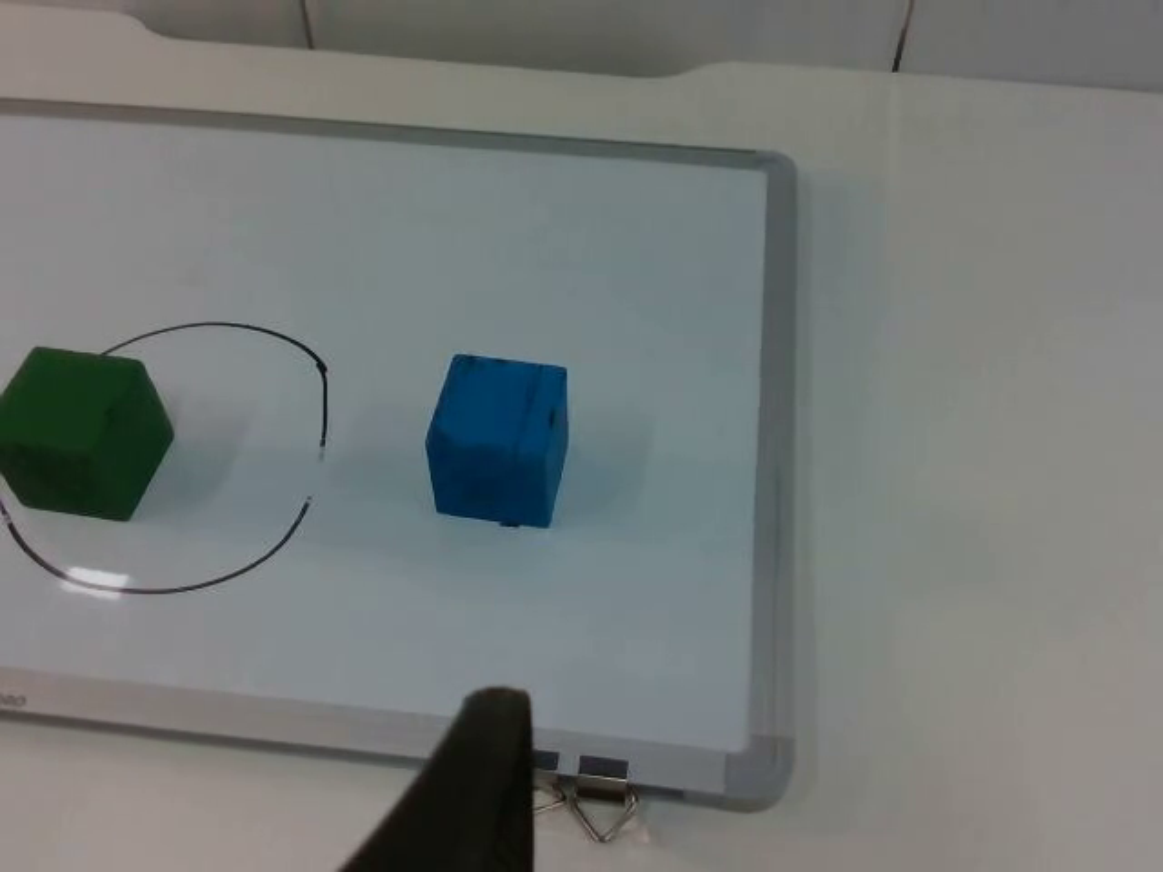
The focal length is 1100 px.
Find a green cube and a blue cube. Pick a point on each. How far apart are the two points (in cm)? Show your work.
Green cube: pixel (82, 435), depth ≈ 43.5 cm
Blue cube: pixel (500, 438), depth ≈ 43.2 cm
Difference across the image ≈ 16.2 cm
Depth difference = 43.5 − 43.2 = 0.3 cm
Total distance = √(difference across the image² + depth difference²) = √(16.2² + 0.3²) = 16.2 cm
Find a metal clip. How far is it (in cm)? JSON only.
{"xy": [600, 803], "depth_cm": 39.5}
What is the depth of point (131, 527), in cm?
46.8
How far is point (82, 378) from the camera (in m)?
0.45
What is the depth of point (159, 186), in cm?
62.2
